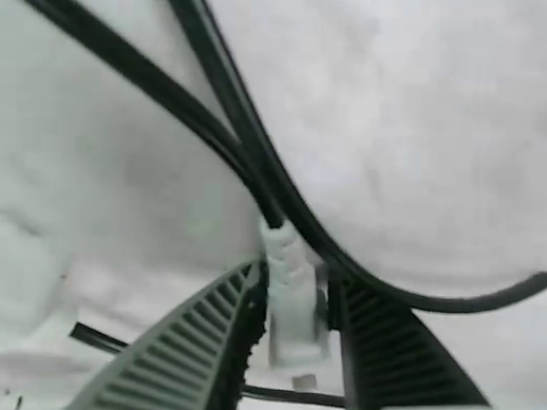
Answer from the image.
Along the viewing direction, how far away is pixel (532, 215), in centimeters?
About 11.8 cm.

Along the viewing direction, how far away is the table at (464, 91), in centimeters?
About 9.6 cm.

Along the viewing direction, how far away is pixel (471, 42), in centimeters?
About 8.9 cm.

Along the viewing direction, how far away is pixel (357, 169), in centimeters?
About 11.0 cm.

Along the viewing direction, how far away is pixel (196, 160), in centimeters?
About 10.9 cm.

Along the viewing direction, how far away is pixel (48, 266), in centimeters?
About 13.1 cm.

